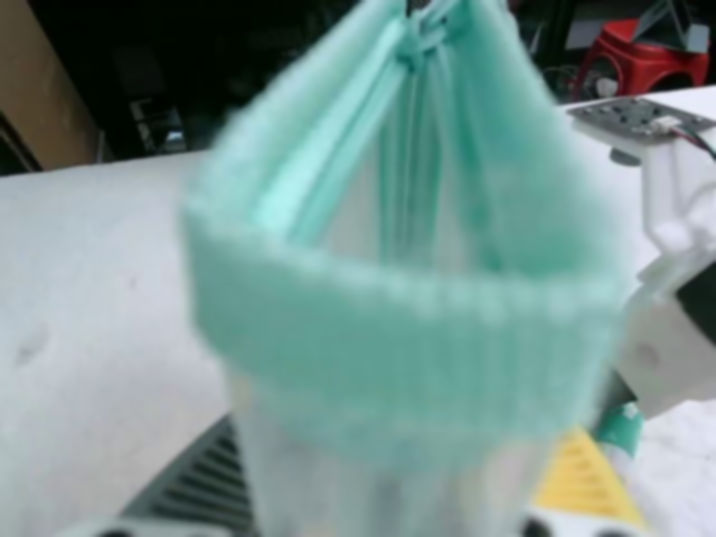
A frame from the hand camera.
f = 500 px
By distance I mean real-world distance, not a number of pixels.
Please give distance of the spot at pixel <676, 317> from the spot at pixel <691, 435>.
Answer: It comes to 11.9 cm.
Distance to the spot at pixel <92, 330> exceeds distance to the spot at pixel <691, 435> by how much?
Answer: I'd say 5.6 cm.
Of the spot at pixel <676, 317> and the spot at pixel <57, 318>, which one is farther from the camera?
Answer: The spot at pixel <57, 318>.
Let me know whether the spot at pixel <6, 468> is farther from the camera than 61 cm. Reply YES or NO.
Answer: NO.
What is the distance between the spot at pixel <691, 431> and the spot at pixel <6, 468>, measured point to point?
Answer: The distance is about 34.4 cm.
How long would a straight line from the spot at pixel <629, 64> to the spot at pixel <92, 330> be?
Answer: About 176.5 cm.
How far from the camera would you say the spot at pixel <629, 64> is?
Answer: It's roughly 158.7 cm from the lens.
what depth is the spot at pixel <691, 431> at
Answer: Around 25.7 cm.
